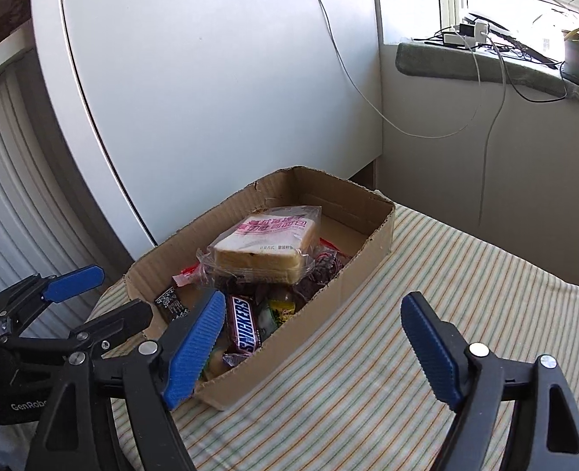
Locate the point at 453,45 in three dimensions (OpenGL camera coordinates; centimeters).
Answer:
(39.1, 46.1, -44.5)

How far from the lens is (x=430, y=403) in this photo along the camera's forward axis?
16.9 centimetres

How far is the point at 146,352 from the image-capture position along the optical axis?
0.233 ft

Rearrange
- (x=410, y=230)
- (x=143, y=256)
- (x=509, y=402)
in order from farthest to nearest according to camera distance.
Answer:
(x=410, y=230)
(x=143, y=256)
(x=509, y=402)

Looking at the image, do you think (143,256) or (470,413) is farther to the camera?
(143,256)

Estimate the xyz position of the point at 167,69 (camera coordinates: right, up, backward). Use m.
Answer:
(-0.162, 0.208, -0.274)

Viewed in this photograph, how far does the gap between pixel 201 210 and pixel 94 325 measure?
31.7cm

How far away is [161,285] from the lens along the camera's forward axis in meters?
0.290

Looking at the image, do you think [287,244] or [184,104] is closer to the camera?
[287,244]

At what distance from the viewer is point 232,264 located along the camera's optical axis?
237 millimetres

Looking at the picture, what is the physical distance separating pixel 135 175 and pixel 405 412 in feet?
1.297

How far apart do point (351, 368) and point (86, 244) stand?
0.479 metres

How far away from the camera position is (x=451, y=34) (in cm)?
44.0

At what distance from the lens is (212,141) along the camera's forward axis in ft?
1.226

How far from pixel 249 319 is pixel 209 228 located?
130mm

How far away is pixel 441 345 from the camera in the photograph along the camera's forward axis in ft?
0.230

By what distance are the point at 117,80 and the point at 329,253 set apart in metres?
0.319

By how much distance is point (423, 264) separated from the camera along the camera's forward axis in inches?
10.75

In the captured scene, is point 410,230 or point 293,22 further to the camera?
point 293,22

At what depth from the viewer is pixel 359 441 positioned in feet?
0.526

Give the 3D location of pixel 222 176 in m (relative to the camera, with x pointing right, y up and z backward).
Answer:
(-0.107, 0.092, -0.413)

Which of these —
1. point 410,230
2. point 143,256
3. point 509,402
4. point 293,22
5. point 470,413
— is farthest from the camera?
point 293,22

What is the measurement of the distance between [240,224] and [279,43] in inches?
12.29
